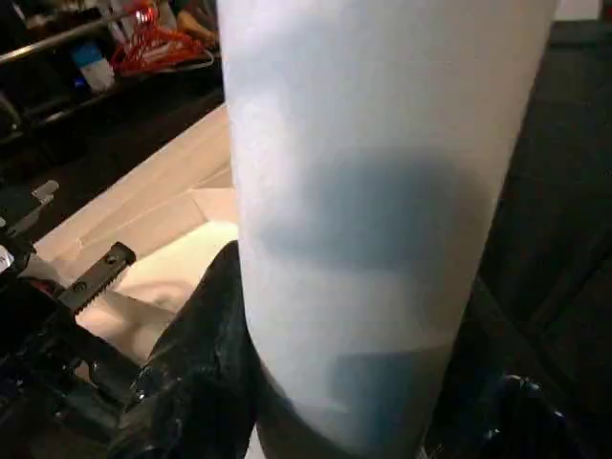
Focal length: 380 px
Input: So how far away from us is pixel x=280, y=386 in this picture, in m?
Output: 0.069 m
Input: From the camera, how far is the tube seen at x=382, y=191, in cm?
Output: 4.6 cm
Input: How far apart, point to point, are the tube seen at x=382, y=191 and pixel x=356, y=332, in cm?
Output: 2.3 cm
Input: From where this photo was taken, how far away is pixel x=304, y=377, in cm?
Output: 6.4 cm
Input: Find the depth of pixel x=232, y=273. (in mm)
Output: 77 mm
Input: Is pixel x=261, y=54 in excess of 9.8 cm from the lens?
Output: nope
